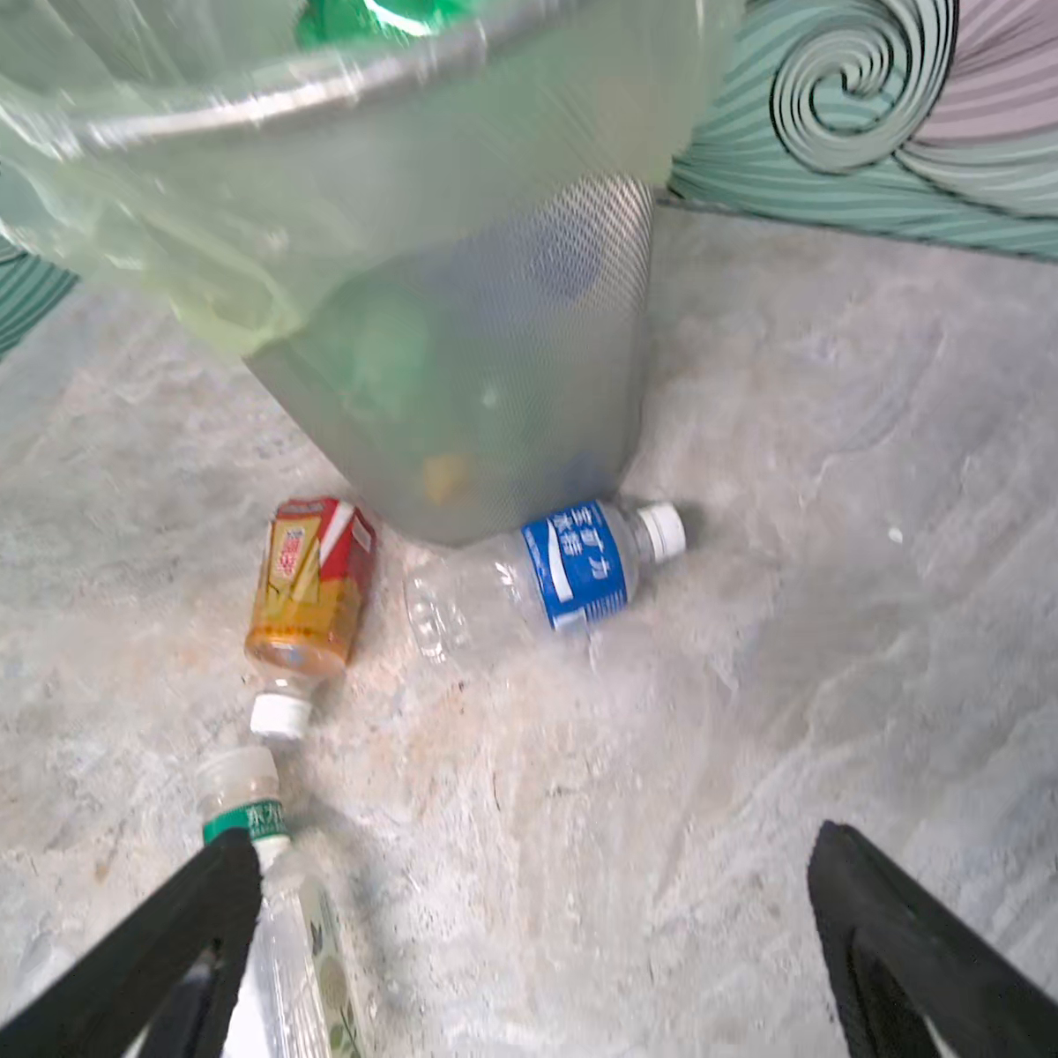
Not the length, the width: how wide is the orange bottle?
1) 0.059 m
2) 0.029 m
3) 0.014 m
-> 1)
